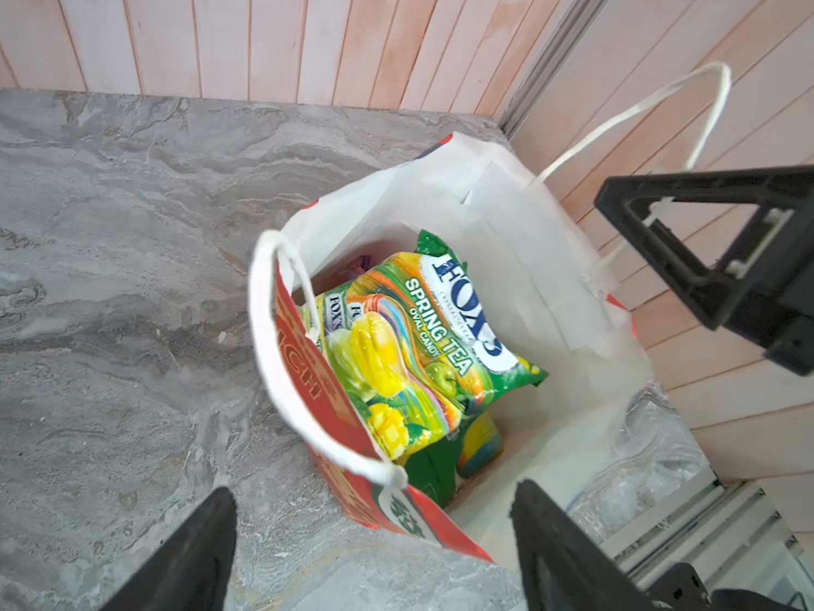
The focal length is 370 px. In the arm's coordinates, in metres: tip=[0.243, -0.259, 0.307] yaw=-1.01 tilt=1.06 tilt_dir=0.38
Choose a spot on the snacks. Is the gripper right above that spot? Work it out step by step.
Snacks: pixel (421, 342)
Going straight down, the gripper lands at: (272, 537)
Error right in the picture ≈ 0.065 m
Error up in the picture ≈ 0.097 m
Picture right, in the arm's axes = (cos(yaw), sin(yaw)) = (cos(-1.01), sin(-1.01)) = (0.532, -0.847)
Picture up, in the arm's axes = (-sin(yaw), cos(yaw)) = (0.847, 0.532)
Move = error right · picture right + error up · picture up = 0.065 · (0.532, -0.847) + 0.097 · (0.847, 0.532) = (0.117, -0.003) m
Target = tip + move = (0.243, -0.259) + (0.117, -0.003) = (0.360, -0.262) m
Length of the move = √(0.117² + (-0.003)²) = 0.117 m
Lined up (within 0.02 m)? 0.117 ≥ 0.02, so no
